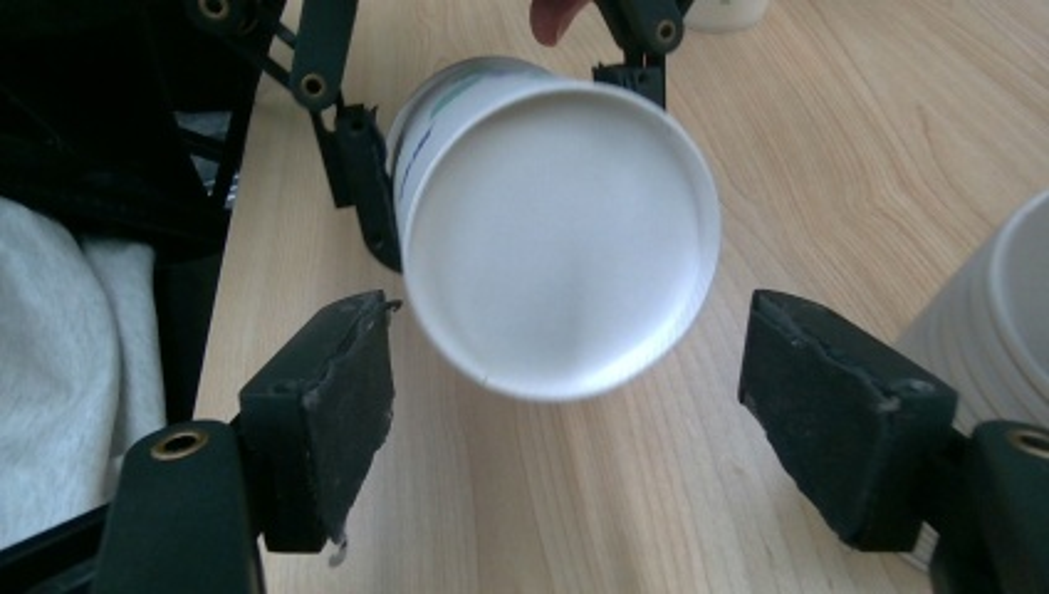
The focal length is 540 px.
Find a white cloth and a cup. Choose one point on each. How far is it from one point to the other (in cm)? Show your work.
White cloth: pixel (82, 384), depth ≈ 23.7 cm
Cup: pixel (557, 219), depth ≈ 9.5 cm
Difference in the image plane ≈ 20.9 cm
Depth difference = 23.7 − 9.5 = 14.2 cm
Distance = √(difference in the image plane² + depth difference²) = √(20.9² + 14.2²) = 25.3 cm
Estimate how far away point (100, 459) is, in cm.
21.2
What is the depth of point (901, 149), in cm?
24.3
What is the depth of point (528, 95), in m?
0.084
